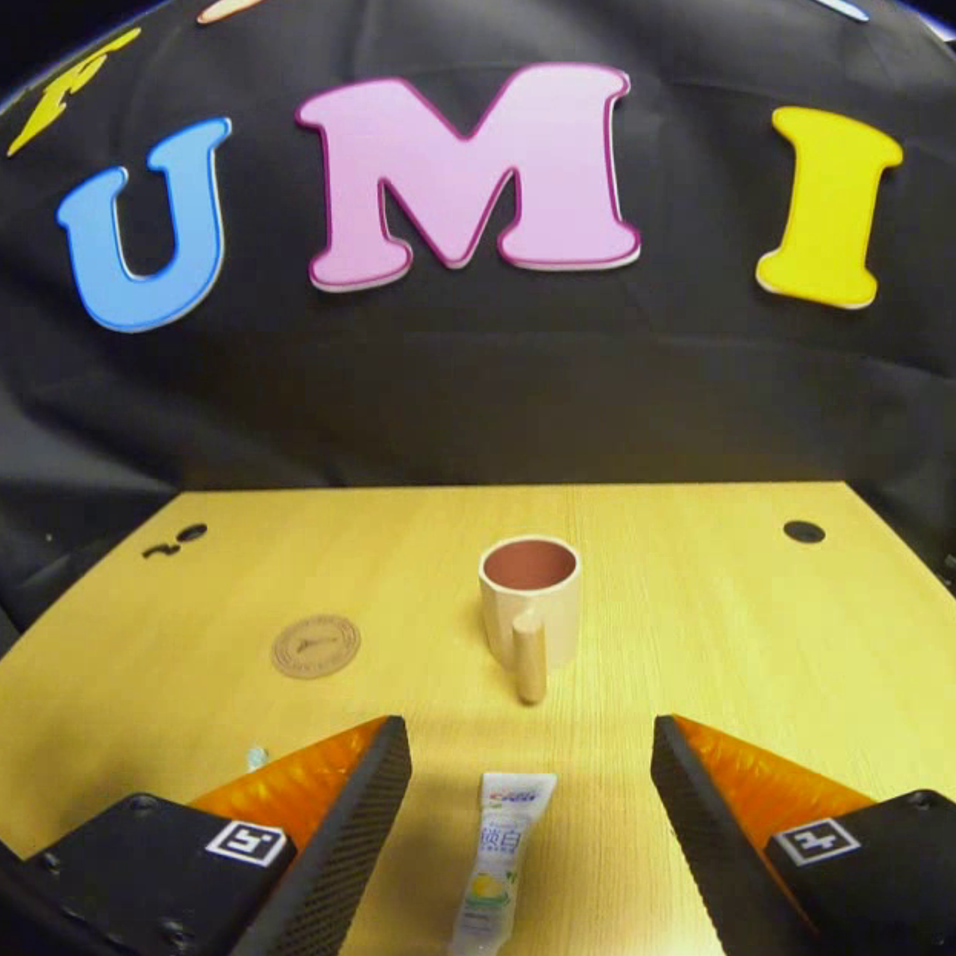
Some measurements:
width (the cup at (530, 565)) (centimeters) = 7.1
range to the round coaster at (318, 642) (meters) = 0.428
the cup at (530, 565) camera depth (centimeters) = 41.1
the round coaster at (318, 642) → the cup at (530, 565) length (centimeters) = 22.4
